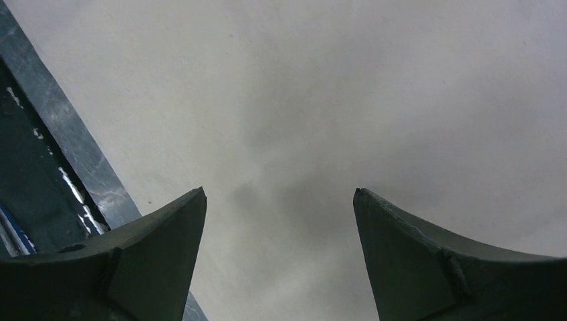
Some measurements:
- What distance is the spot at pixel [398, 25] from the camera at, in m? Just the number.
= 0.16
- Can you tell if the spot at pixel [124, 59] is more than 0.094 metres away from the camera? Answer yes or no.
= Yes
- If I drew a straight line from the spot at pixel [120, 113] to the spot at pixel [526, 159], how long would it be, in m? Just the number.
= 0.25
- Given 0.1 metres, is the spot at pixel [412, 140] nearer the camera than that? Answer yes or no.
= No
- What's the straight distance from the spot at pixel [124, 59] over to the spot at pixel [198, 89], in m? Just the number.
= 0.06
